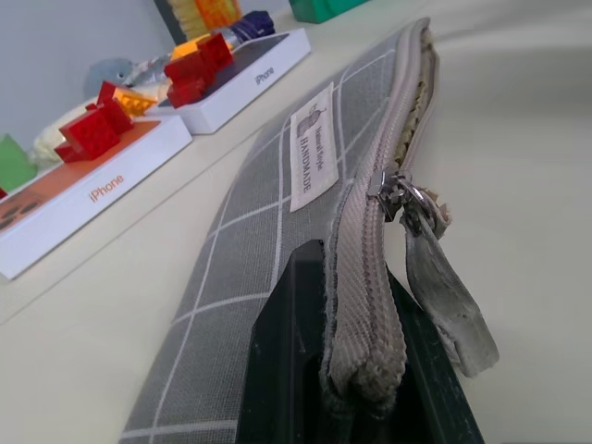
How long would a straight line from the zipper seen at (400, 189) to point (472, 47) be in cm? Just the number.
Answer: 25
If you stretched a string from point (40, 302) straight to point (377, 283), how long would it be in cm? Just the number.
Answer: 23
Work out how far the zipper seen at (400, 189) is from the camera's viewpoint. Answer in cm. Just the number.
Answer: 8
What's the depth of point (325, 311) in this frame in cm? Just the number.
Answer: 7
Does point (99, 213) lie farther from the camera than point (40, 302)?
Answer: yep
